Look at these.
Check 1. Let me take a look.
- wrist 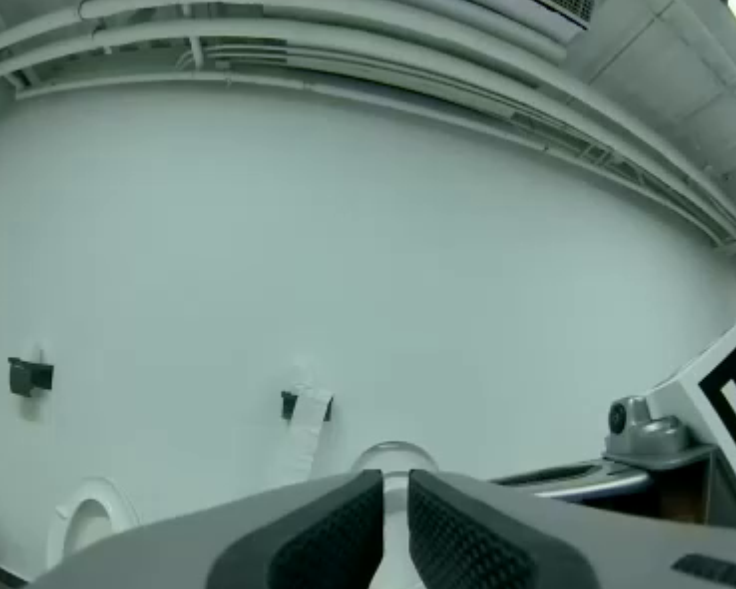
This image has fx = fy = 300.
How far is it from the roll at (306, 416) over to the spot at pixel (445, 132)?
~151.2 cm
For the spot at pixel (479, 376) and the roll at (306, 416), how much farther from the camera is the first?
~24.3 cm
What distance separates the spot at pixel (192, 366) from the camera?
~101.1 cm
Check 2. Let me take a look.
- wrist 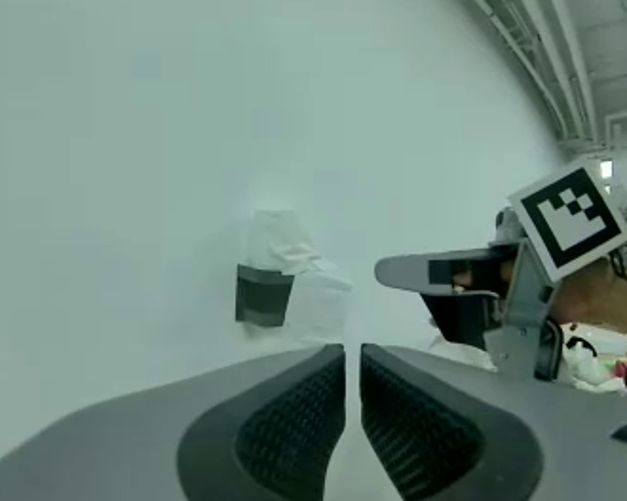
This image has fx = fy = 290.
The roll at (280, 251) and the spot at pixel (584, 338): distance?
~151.6 cm
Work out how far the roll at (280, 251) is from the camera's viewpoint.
~45.6 cm
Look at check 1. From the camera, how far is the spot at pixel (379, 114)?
~143.8 cm
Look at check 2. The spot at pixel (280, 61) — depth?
~51.0 cm
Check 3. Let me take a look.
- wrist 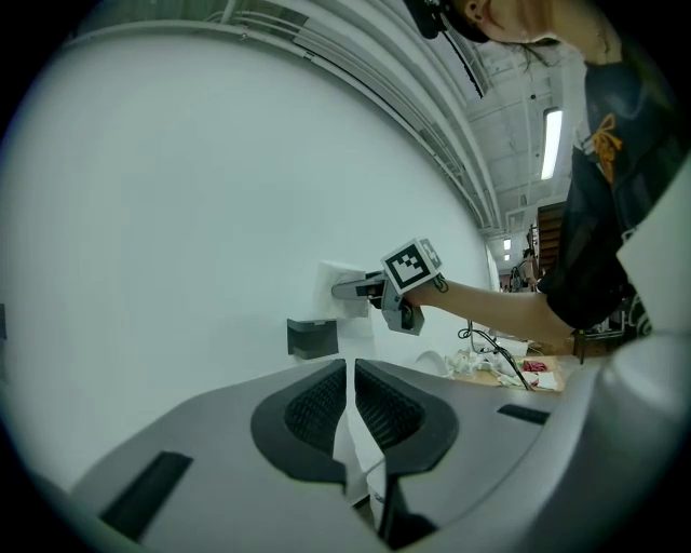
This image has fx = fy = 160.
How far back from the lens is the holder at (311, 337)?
~36.6 cm
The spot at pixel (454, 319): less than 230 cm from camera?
yes
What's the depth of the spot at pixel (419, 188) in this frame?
~106.3 cm
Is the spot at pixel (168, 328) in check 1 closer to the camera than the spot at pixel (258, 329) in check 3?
no
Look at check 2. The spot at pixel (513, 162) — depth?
~139.6 cm
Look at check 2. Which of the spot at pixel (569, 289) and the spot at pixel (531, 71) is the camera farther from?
the spot at pixel (531, 71)
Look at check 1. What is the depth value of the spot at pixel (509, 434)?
~114.5 cm
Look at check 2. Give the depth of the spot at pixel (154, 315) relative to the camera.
~42.1 cm
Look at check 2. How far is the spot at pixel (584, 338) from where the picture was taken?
~103.1 cm
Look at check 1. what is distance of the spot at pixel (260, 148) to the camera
~127.4 cm
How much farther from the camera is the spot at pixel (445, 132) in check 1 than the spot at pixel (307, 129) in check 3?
97.9 cm
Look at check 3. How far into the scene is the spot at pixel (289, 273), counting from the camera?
~42.9 cm
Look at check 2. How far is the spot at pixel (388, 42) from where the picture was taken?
~70.8 cm
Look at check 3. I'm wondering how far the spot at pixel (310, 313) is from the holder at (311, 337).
~9.7 cm
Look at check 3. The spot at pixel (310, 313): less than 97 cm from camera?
yes
